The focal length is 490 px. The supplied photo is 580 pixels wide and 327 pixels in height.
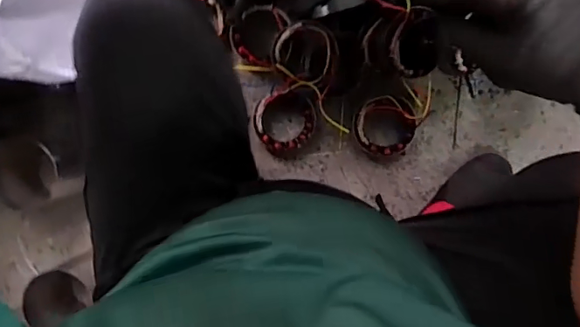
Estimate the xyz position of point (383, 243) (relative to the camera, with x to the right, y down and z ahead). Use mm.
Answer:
(82, 71, 430)

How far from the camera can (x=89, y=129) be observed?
1.664ft

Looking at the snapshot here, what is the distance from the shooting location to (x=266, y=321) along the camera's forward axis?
12.79 inches

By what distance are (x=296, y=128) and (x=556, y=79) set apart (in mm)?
634

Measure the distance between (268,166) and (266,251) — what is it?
55.3cm

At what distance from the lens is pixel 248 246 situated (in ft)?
1.259

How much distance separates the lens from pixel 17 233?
3.172 feet

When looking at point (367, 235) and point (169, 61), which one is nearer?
point (367, 235)

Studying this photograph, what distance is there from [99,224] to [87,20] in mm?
214

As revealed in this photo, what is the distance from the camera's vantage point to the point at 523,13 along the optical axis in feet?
1.103

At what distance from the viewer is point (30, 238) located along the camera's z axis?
3.173ft

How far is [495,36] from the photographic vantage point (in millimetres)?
359

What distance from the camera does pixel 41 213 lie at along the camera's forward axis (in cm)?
97.2

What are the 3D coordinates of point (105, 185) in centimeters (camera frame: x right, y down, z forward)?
(-19.5, 2.4, 51.5)

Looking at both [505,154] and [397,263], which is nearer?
[397,263]

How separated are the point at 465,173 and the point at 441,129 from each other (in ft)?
0.319

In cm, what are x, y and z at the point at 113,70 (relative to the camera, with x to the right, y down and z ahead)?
(-17.5, -9.2, 48.2)

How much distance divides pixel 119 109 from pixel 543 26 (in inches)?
15.09

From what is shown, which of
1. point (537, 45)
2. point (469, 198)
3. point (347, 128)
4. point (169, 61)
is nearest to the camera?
point (537, 45)

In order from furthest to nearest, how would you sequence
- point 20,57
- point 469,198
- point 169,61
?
point 469,198 → point 20,57 → point 169,61

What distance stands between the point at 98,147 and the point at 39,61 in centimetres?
28.4

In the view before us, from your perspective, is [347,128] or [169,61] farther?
[347,128]

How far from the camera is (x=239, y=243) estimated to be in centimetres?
38.5
